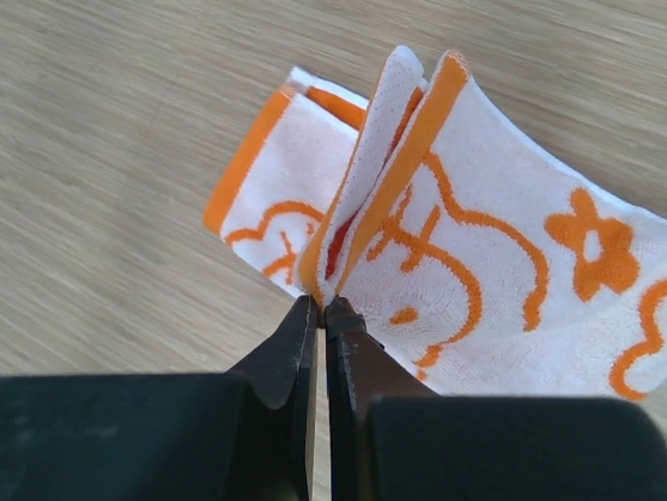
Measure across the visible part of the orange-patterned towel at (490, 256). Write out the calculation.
Actual size ~ 27.3 cm
Endpoints: (271, 100), (663, 379)
Size in the image = sqrt((663 - 271)**2 + (379 - 100)**2) = 481 px
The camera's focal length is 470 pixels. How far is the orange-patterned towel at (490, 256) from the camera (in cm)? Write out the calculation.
Distance from the camera = focal length * actual size / size in the image = 470 * 27.3 / 481 = 26.7 cm
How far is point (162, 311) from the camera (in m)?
0.35
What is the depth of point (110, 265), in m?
0.36
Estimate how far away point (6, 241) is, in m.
0.39
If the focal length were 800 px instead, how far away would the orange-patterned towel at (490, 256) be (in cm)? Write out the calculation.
Distance from the camera = focal length * actual size / size in the image = 800 * 27.3 / 481 = 45.4 cm
